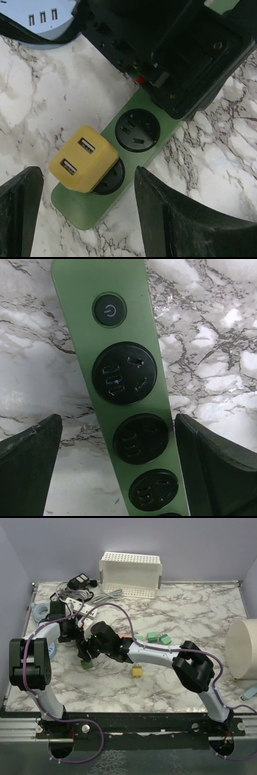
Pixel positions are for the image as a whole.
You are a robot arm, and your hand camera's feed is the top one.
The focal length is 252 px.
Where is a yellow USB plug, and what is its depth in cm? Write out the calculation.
Pixel: (83, 166)
Endpoints: (63, 185), (103, 137)
Size in pixels = sqrt((103 - 63)**2 + (185 - 137)**2) = 62 px
Physical size ~ 4.2 cm
Depth = focal length * physical size / size in pixels = 252 * 4.2 / 62 = 17.1 cm
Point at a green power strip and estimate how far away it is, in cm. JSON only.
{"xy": [138, 136], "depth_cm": 20.6}
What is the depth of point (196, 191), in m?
0.218
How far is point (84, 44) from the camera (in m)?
0.265
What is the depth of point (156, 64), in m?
0.128
